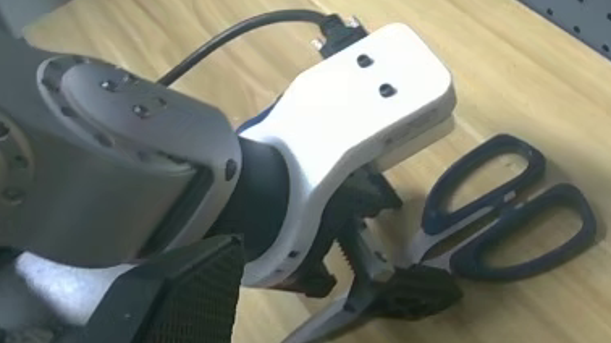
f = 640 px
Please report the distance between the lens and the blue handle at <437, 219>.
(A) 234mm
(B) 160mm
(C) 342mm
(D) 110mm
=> C
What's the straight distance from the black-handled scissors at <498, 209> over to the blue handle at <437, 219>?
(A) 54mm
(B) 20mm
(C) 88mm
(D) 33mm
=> D
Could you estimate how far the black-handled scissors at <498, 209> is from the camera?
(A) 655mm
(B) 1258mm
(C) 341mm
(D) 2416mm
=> C
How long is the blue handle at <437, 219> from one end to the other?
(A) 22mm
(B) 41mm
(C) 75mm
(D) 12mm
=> C
